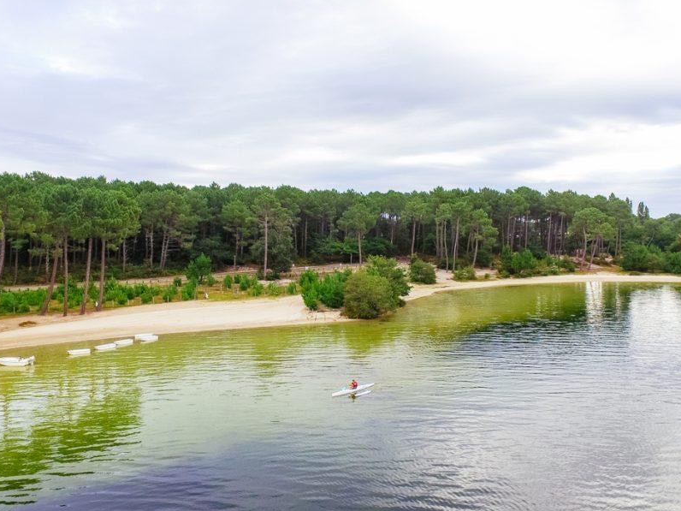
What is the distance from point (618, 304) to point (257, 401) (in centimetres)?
5806

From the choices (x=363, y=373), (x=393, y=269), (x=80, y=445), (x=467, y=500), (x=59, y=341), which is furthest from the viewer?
(x=393, y=269)

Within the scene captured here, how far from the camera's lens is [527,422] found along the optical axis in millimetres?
23633

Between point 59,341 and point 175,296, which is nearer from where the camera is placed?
point 59,341

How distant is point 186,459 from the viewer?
2075 cm

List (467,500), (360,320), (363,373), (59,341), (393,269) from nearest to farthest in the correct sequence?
(467,500) → (363,373) → (59,341) → (360,320) → (393,269)

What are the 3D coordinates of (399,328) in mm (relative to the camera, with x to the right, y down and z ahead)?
(6068, 7546, 51466)

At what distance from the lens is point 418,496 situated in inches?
677

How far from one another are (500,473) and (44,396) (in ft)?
84.4

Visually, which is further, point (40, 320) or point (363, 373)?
point (40, 320)

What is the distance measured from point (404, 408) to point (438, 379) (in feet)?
20.0

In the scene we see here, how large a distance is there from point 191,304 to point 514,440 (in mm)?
49440

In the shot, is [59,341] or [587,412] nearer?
[587,412]

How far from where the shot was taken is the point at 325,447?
21.6 metres

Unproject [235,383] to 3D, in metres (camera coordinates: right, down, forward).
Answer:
(-6.62, 8.10, 31.77)

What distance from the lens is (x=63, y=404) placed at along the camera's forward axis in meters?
28.1

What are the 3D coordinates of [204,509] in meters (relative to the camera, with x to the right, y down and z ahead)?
(-4.53, 8.48, 16.74)

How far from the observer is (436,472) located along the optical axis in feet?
62.1

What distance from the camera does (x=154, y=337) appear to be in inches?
1847

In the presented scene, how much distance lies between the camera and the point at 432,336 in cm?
4625

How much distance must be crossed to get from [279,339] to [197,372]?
12.6 m

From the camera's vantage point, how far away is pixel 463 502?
1668 centimetres

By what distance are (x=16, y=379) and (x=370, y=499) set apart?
27.7m
